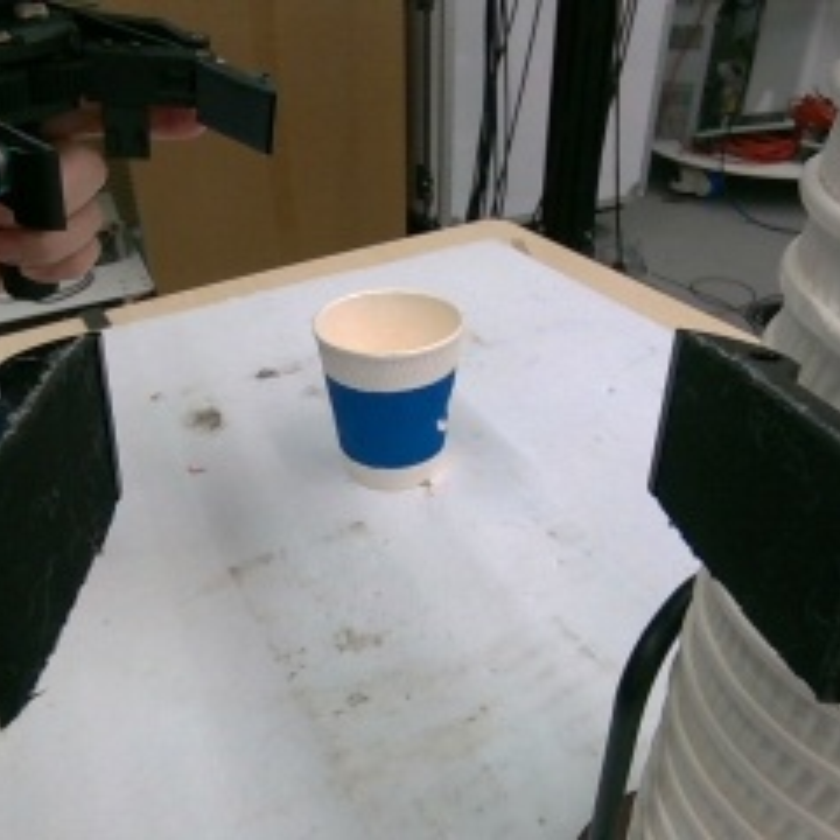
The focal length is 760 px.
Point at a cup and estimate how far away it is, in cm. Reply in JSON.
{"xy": [393, 386], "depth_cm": 38.4}
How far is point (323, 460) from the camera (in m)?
0.454
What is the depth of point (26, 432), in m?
0.086
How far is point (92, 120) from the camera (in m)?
0.295
